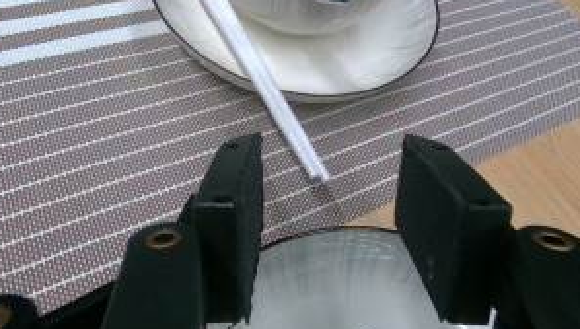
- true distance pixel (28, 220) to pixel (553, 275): 200 mm.
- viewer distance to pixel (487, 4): 334 mm.
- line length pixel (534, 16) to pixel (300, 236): 300 mm.
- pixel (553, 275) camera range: 62 mm.
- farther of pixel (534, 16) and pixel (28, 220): Pixel (534, 16).
